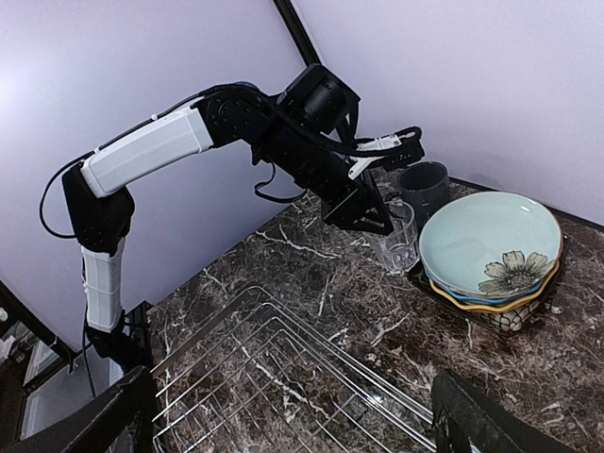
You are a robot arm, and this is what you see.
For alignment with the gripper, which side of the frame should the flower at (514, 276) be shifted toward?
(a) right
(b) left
(b) left
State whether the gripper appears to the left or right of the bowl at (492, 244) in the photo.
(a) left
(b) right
(a) left
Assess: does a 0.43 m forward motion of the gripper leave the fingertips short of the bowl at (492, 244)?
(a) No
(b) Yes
(a) No
